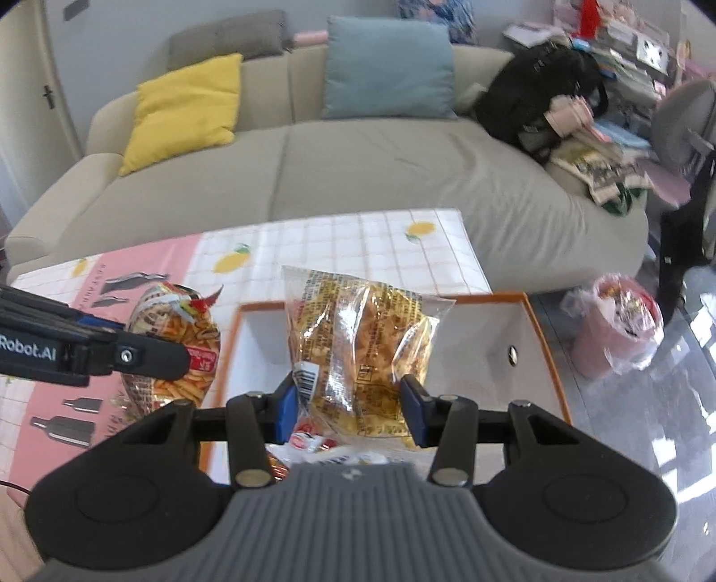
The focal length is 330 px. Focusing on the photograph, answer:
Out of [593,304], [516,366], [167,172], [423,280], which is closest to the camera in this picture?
[516,366]

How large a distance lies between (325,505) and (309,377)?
84 millimetres

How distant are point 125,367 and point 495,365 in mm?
379

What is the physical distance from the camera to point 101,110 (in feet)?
3.233

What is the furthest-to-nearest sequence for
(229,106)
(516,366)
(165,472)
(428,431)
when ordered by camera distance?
(229,106) > (516,366) > (428,431) > (165,472)

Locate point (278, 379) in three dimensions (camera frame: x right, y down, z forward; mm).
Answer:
(-89, 92, 388)

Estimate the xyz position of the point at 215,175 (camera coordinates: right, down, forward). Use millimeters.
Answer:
(-354, -326, 771)

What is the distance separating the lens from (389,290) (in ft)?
0.519

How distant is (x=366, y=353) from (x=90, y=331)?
0.357 feet

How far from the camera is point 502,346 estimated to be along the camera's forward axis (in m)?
0.362

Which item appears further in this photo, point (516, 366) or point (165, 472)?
point (516, 366)

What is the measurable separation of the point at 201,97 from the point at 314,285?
3.586 feet

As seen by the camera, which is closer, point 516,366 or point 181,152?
point 516,366

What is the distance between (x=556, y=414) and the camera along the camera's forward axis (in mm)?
239

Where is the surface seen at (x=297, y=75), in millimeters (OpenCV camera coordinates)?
(-201, -815, 995)

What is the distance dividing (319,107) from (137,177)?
666 mm

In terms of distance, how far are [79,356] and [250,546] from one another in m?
0.084

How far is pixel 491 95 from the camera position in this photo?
2.739 ft

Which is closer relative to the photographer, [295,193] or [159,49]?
[295,193]

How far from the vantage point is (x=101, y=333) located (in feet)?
0.297

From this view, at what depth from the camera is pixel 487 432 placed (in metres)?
0.085

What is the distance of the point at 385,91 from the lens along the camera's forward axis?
3.008 ft

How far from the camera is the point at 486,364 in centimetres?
38.2
